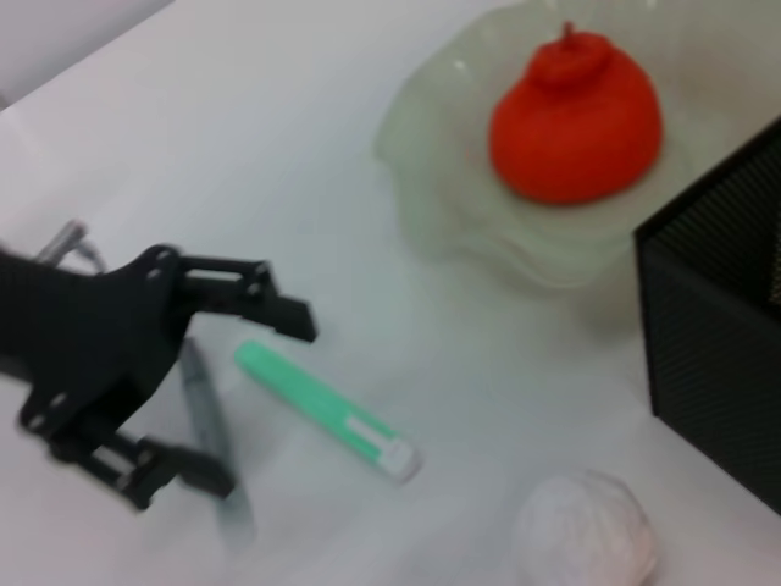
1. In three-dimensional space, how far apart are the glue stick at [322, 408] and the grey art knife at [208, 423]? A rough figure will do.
About 6 cm.
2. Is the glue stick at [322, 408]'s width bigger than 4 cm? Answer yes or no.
No.
